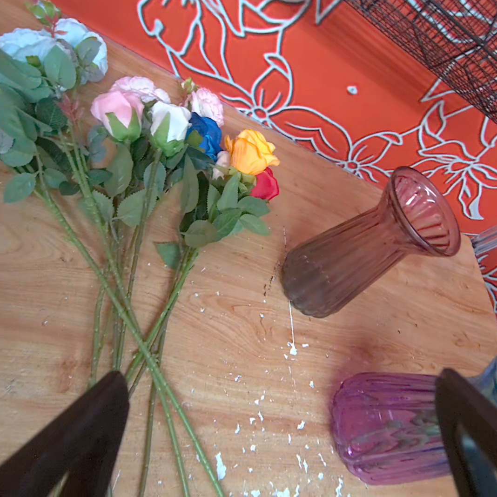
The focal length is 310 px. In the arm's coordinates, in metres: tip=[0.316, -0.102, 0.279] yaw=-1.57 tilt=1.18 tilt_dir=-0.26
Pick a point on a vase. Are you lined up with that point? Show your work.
Vase: pixel (338, 263)
Where the gripper would land, going straight down: (118, 435)
Error right in the picture ≈ 0.179 m
Error up in the picture ≈ 0.154 m
Picture right, in the arm's axes = (cos(yaw), sin(yaw)) = (cos(-1.57), sin(-1.57)) = (0.001, -1.000)
Picture up, in the arm's axes = (-sin(yaw), cos(yaw)) = (1.000, 0.001)
Move = error right × picture right + error up × picture up = 0.179 × (0.001, -1.000) + 0.154 × (1.000, 0.001) = (0.154, -0.179) m
New position = tip + move = (0.316, -0.102) + (0.154, -0.179) = (0.470, -0.281) m
Distance to move = √(0.154² + (-0.179)²) = 0.236 m
Lined up (within 0.02 m)? 0.236 ≥ 0.02, so no
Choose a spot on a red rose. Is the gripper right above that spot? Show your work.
Red rose: pixel (267, 189)
Where the gripper would land, going straight down: (118, 435)
Error right in the picture ≈ 0.114 m
Error up in the picture ≈ 0.271 m
Picture right, in the arm's axes = (cos(yaw), sin(yaw)) = (cos(-1.57), sin(-1.57)) = (0.001, -1.000)
Picture up, in the arm's axes = (-sin(yaw), cos(yaw)) = (1.000, 0.001)
Move = error right × picture right + error up × picture up = 0.114 × (0.001, -1.000) + 0.271 × (1.000, 0.001) = (0.271, -0.114) m
New position = tip + move = (0.316, -0.102) + (0.271, -0.114) = (0.587, -0.216) m
Distance to move = √(0.271² + (-0.114)²) = 0.294 m
Lined up (within 0.02 m)? 0.294 ≥ 0.02, so no
